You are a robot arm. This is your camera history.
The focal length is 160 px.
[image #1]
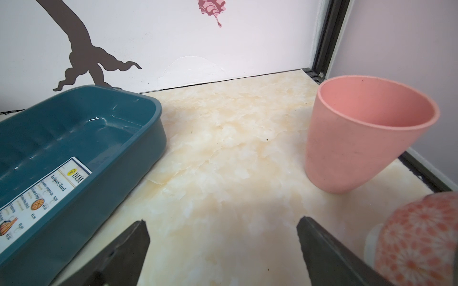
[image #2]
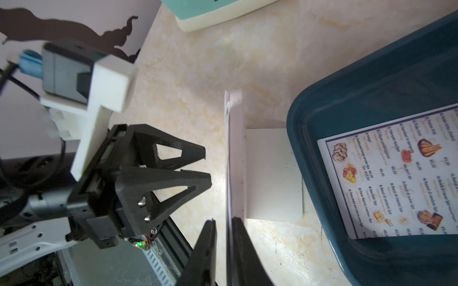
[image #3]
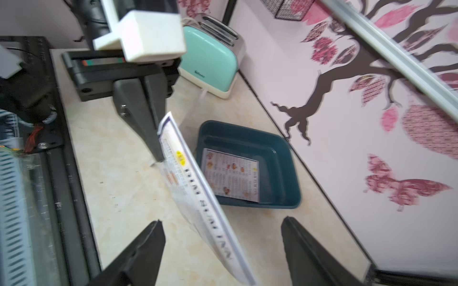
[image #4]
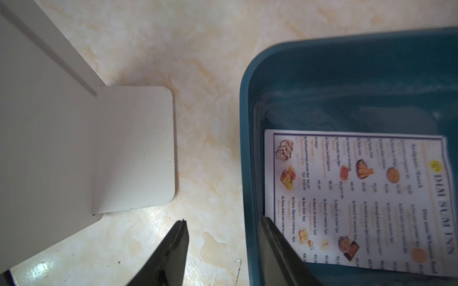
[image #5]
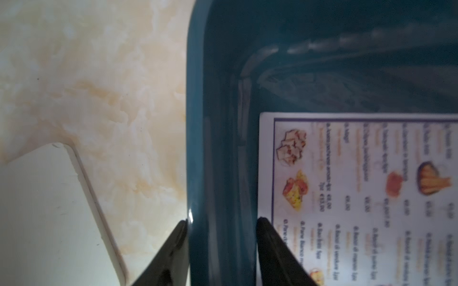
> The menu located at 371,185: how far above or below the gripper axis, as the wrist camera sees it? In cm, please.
1.2 up
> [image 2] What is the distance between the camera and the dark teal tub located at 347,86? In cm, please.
22.7
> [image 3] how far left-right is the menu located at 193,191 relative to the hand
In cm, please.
2.9 left
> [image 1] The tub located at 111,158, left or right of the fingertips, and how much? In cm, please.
12.2 left
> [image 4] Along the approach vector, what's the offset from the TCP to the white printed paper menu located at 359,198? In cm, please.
7.6
